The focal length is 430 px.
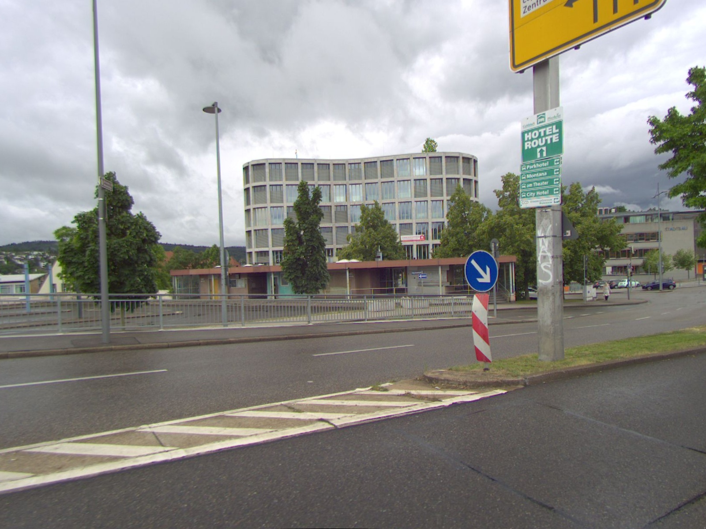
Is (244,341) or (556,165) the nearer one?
(556,165)

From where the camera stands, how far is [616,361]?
286 inches

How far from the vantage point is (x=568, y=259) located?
3820 cm

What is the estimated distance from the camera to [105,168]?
12.5 m

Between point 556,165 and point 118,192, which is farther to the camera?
point 118,192

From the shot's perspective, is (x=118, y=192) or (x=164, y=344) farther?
(x=118, y=192)

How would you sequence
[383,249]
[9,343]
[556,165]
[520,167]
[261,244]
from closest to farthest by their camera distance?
[556,165], [520,167], [9,343], [383,249], [261,244]

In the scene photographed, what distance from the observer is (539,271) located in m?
7.54

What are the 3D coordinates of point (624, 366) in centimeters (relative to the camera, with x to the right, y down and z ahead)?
(423, 154, 700)

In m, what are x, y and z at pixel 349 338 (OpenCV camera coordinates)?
(-0.09, 1.87, 11.36)

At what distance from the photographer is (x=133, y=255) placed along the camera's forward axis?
12.1m

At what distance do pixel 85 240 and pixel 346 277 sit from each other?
80.6 feet

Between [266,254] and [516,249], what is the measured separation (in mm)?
45909

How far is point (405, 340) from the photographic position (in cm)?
1115

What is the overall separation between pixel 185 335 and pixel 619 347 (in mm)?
9597

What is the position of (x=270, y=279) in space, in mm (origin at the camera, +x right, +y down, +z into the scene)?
(-7134, 1265, 37283)

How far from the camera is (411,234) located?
75539mm

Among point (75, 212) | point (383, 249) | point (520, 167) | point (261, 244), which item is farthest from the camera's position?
point (261, 244)

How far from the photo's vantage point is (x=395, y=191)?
75.9 m

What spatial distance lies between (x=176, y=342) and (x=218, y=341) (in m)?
0.99

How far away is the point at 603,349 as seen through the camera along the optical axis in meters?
8.21

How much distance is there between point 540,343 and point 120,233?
1222cm

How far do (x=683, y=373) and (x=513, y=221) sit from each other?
37983 millimetres
